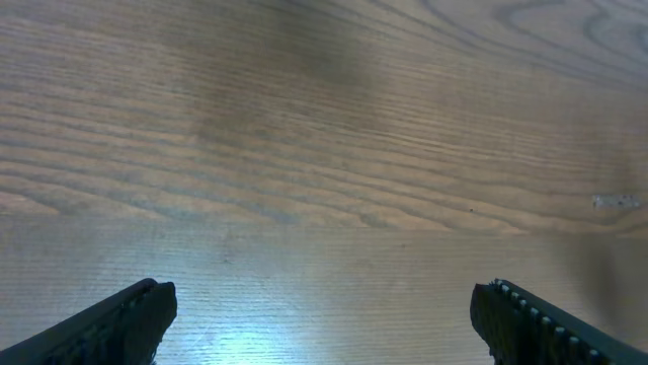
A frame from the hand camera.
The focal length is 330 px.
Which is closer to the camera if you compare the spot at pixel (424, 158) and the spot at pixel (32, 81)?
Answer: The spot at pixel (32, 81)
Check which of the spot at pixel (551, 145) and the spot at pixel (59, 308) is farther from the camera.
Answer: The spot at pixel (551, 145)
What distance is there between the spot at pixel (59, 308) and the spot at pixel (424, 158) (inches)?
Answer: 13.1 inches
